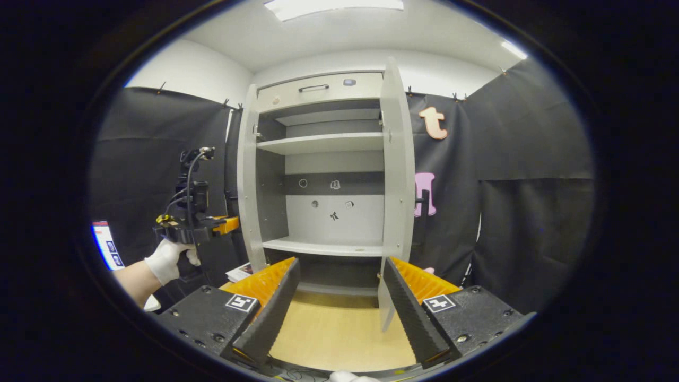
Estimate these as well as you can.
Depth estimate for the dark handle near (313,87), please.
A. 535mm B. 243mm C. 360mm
A.
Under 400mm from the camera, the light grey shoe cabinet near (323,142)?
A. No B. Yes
A.
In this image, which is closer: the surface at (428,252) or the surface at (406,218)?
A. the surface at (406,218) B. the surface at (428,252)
A.
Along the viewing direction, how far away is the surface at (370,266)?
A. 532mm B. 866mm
B.
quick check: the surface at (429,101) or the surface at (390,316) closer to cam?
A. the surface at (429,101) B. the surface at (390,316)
B.
